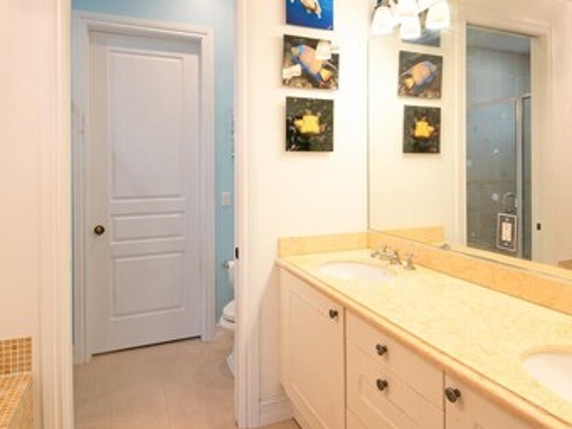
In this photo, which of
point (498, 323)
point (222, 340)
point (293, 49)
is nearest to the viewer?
point (498, 323)

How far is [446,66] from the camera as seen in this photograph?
1.68 metres

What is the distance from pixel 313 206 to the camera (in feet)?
6.59

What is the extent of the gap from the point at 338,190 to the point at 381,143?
351 mm

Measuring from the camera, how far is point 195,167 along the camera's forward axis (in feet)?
8.93

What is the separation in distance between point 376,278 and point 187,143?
164cm

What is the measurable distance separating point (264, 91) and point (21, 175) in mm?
1121

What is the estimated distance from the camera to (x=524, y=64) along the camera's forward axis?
1.33 m

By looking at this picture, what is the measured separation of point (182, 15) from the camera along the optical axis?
243cm

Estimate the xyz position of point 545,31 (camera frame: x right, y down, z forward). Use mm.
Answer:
(904, -649, 1232)

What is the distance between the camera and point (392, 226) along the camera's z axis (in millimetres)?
2012

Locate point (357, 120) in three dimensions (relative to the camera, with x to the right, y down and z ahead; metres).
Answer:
(0.40, -0.55, 2.03)

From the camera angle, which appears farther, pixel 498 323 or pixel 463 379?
pixel 498 323

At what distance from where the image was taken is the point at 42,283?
153 centimetres

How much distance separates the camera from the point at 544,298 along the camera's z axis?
4.34 ft

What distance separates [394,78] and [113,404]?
7.66 ft

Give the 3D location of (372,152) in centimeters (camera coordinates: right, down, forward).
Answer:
(48, -37, 208)

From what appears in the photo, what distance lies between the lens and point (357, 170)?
6.84 feet

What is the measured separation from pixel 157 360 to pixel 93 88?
188 cm

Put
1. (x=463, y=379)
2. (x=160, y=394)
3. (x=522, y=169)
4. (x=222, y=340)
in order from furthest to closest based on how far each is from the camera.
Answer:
(x=222, y=340), (x=160, y=394), (x=522, y=169), (x=463, y=379)

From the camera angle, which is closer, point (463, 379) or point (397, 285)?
point (463, 379)

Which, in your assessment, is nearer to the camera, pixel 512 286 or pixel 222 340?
pixel 512 286

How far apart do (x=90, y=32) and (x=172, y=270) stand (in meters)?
1.75
